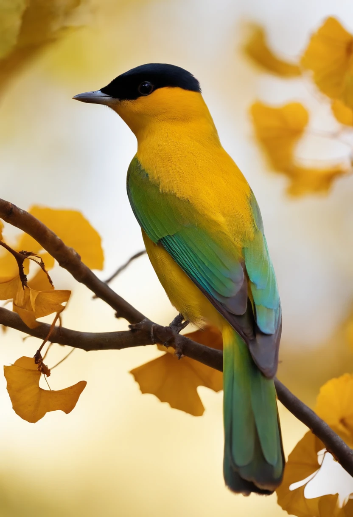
What is the depth value of point (256, 252)?
40.3 cm.
Tell me the distance from the viewpoint to the ginkgo leaf seen at (180, 376).
35.8 cm.
Quick one: depth of point (156, 86)?
47.1 cm.
Estimate how far from the lens the bird is.
39.3 cm.
Estimate how far from the lens point (14, 18) is.
32.5 cm.
distance the bird seen at (206, 252) and the ginkgo leaf seen at (180, 376)
6.3 cm.
